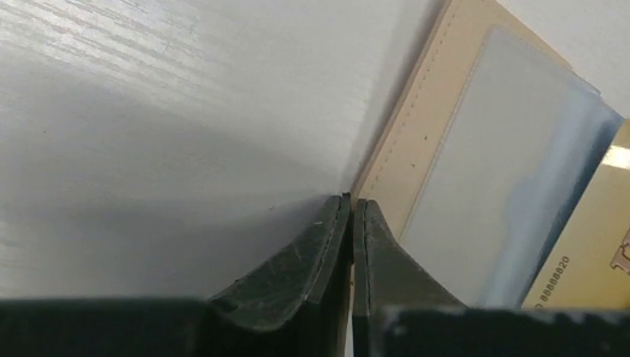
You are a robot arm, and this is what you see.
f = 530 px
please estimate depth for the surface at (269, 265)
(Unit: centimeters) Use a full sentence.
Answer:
The range from the camera to the surface at (269, 265) is 9.7 centimeters.
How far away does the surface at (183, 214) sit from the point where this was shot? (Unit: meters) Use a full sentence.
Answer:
The surface at (183, 214) has a depth from the camera of 0.136 meters.
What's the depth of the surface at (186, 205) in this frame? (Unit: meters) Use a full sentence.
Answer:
The surface at (186, 205) appears at a camera distance of 0.136 meters.
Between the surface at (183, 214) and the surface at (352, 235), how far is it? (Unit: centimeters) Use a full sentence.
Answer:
Going straight from the surface at (352, 235) to the surface at (183, 214) covers 4.4 centimeters.
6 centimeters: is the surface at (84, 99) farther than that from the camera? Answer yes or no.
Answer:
yes
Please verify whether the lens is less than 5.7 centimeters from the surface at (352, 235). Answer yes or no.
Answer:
no
